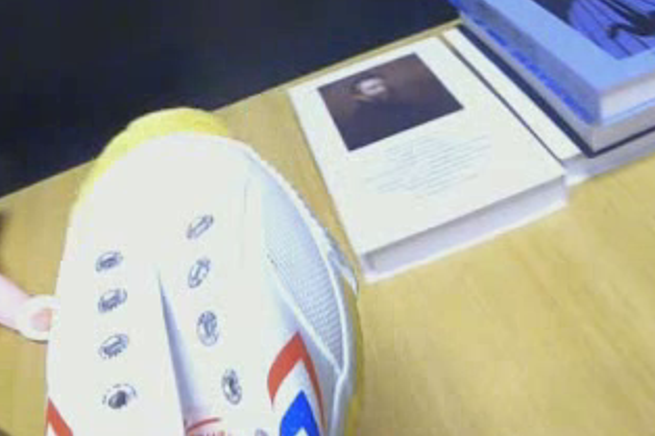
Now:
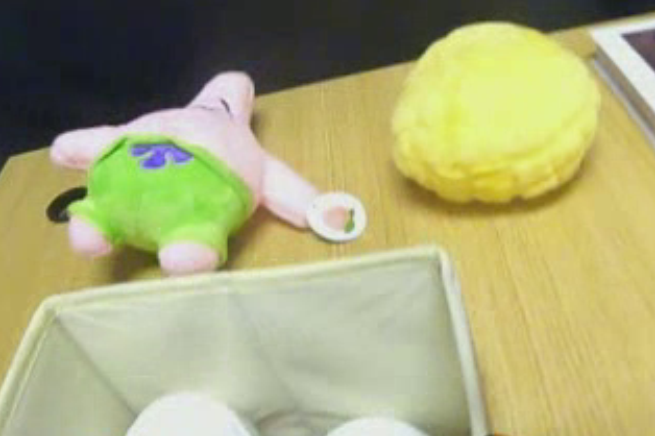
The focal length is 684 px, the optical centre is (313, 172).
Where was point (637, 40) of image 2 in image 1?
[331, 93]
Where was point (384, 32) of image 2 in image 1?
[115, 110]
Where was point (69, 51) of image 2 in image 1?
out of view
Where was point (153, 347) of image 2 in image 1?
out of view
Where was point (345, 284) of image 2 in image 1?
out of view
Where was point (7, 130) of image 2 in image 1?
out of view
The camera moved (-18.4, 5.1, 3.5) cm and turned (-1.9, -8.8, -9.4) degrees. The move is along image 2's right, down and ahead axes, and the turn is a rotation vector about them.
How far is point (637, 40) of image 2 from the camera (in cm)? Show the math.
Match in image 1: (331, 93)
Lens distortion: too large to triangulate
Estimated depth ~ 61.8 cm
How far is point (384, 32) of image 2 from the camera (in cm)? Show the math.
Match in image 1: (115, 110)
Lens distortion: too large to triangulate
Estimated depth ~ 81.1 cm
